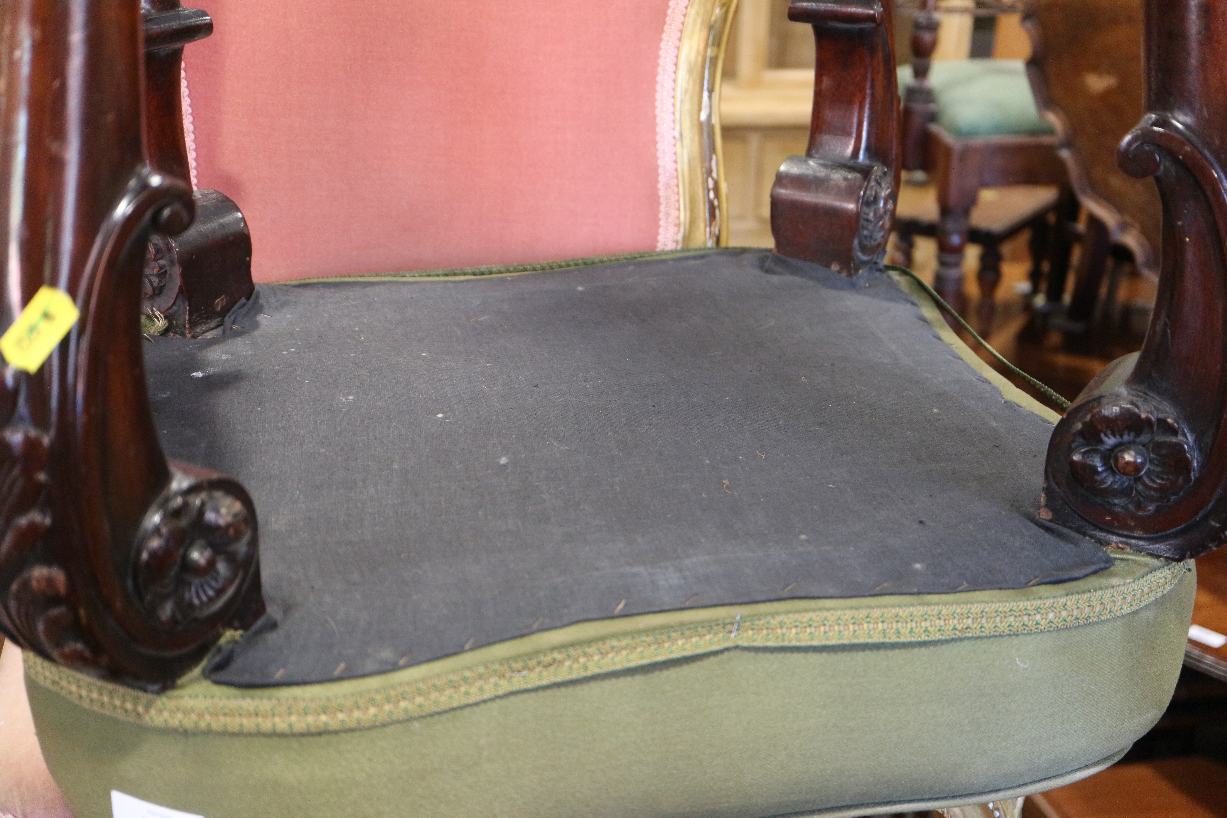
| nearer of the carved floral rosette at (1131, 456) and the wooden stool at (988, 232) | The carved floral rosette. |
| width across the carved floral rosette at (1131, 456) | 2 in. |
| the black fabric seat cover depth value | 34 in. |
